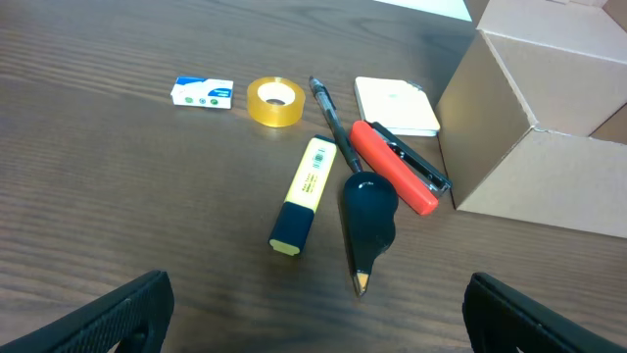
Which is farther away in this picture, the surface at [266, 274] or the surface at [481, 149]?
A: the surface at [481, 149]
B: the surface at [266, 274]
Answer:
A: the surface at [481, 149]
Which is farther away in this picture, the surface at [529, 244] or the surface at [257, 274]?
A: the surface at [257, 274]
B: the surface at [529, 244]
Answer:
B: the surface at [529, 244]
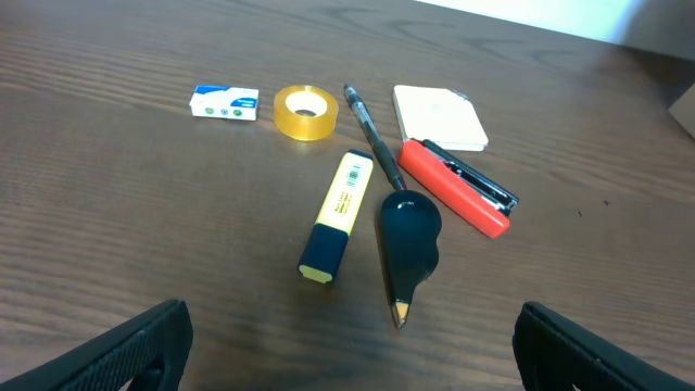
Which is farther away in this picture, the surface at [449, 54] or the surface at [66, 300]?
A: the surface at [66, 300]
B: the surface at [449, 54]
Answer:
B: the surface at [449, 54]
Which is farther away in this picture, the surface at [151, 39] or the surface at [198, 217]?
A: the surface at [151, 39]
B: the surface at [198, 217]
Answer:
A: the surface at [151, 39]
